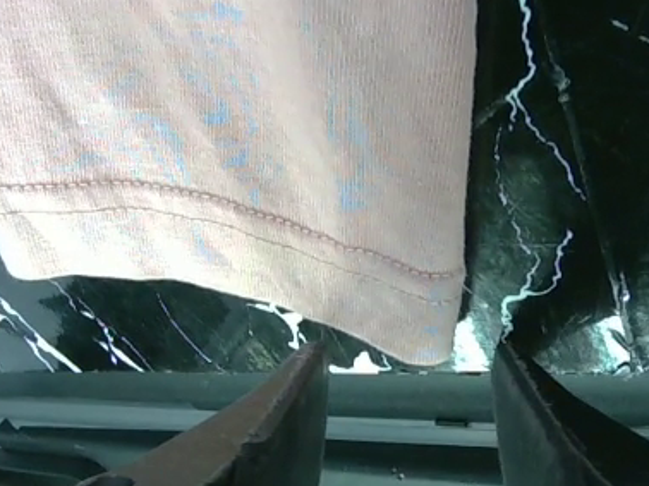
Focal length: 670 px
Work out how far point (x=581, y=28) is from the camera's viewpoint. [cm] Answer in JSON.

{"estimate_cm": 9.6}

Estimate the camera's range to point (x=287, y=255). [cm] Answer in JSON.

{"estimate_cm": 14.8}

Nearer to camera: point (x=486, y=194), or point (x=206, y=170)? Answer in JSON.

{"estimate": "point (x=486, y=194)"}

From the camera, how far is point (x=351, y=105) in cm? Answer in JSON.

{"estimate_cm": 11.8}

